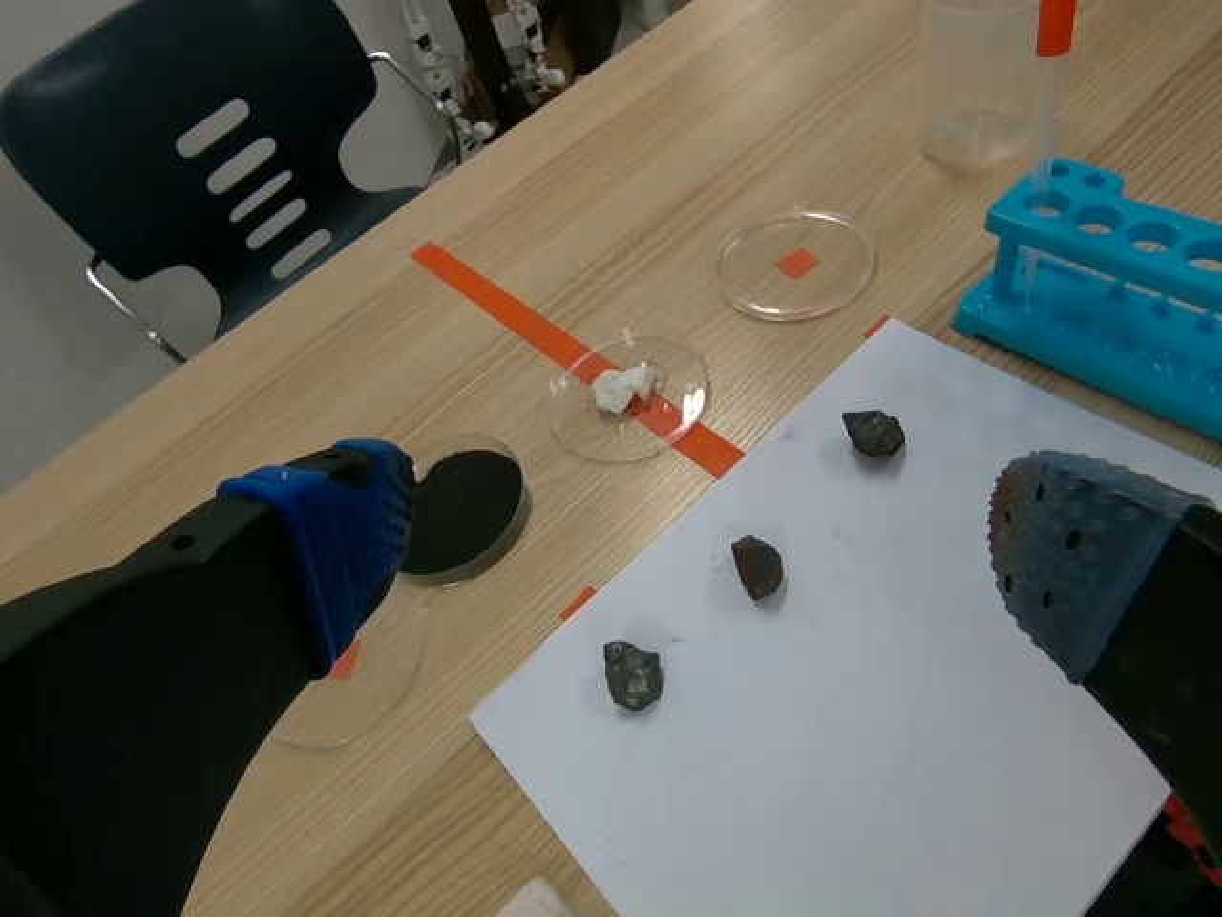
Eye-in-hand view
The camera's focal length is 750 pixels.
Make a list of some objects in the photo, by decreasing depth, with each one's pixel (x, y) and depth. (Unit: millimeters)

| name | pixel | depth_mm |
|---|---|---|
| black chair | [207, 136] | 977 |
| white chunk | [642, 379] | 404 |
| white chunk | [613, 390] | 404 |
| clear plastic cup | [982, 62] | 404 |
| petri dish with black powder | [472, 503] | 394 |
| blue test tube rack | [1095, 283] | 360 |
| dark rock | [877, 434] | 342 |
| dark rock | [758, 564] | 318 |
| dark rock | [634, 675] | 304 |
| white paper sheet | [814, 692] | 298 |
| test tube | [1054, 52] | 277 |

